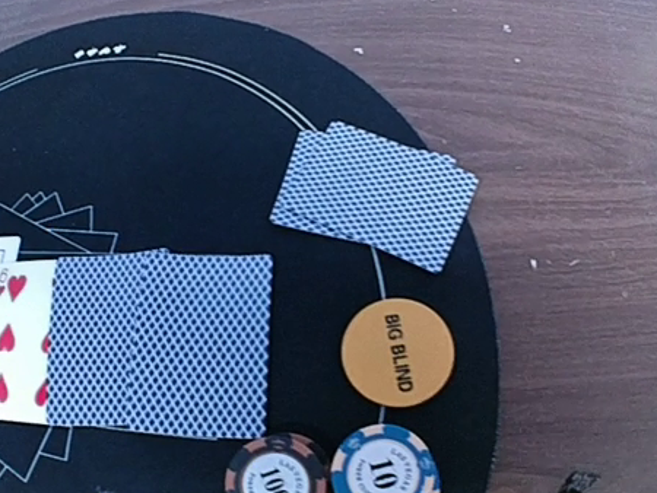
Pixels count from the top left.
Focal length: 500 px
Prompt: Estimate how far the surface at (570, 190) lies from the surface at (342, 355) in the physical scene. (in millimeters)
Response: Approximately 156 millimeters.

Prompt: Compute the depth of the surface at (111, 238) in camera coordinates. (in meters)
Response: It's roughly 0.240 meters from the lens.

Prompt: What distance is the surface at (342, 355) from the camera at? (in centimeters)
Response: It's about 20.8 centimeters away.

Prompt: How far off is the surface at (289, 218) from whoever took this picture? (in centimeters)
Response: Approximately 24.0 centimeters.

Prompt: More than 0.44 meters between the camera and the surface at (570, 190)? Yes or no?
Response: no

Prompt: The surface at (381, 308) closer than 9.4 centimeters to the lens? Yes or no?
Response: no

